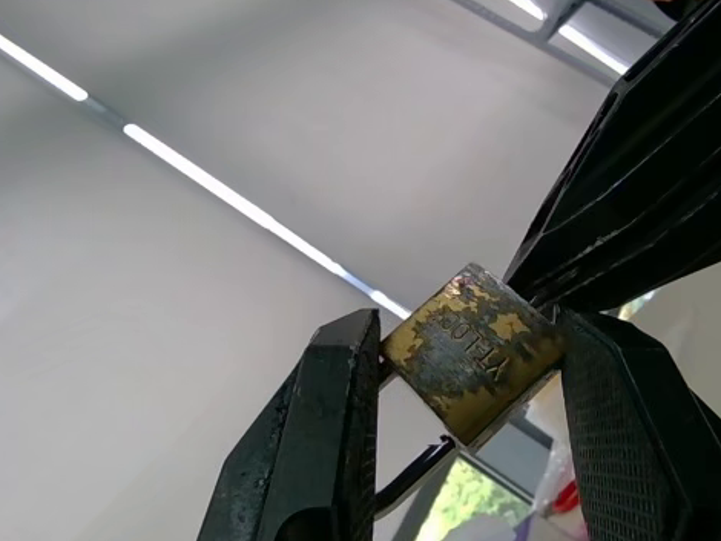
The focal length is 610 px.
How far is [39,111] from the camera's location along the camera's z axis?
3.392 ft

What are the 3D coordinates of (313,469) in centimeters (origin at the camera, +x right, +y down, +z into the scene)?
(-0.5, 2.1, 6.4)

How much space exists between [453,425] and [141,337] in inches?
32.22

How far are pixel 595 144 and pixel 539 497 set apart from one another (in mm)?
556

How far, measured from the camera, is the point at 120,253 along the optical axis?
92.0 centimetres

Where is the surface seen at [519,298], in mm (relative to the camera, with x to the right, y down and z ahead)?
(28, 5, 103)

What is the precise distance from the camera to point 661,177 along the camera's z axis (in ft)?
0.30

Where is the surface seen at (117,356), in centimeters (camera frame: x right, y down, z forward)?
(-32.2, 11.5, 82.9)

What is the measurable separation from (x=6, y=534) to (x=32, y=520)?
26mm

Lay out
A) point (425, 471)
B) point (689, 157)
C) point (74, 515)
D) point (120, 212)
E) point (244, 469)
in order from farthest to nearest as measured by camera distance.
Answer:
point (120, 212) → point (74, 515) → point (425, 471) → point (689, 157) → point (244, 469)

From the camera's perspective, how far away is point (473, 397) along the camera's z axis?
9.8 cm

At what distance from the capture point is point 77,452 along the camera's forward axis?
2.451ft

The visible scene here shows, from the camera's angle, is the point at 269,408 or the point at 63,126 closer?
the point at 269,408

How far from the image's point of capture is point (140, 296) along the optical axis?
0.89 m

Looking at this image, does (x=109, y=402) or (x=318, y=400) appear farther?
(x=109, y=402)

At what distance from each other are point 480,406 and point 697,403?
0.123 ft

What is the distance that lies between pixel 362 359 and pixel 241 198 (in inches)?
37.62

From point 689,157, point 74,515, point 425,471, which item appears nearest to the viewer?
point 689,157

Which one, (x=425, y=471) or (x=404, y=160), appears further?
(x=404, y=160)

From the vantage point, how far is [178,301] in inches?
35.21

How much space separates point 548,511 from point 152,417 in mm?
501

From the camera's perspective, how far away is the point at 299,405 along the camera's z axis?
73 mm

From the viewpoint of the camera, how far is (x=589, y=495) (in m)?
0.09
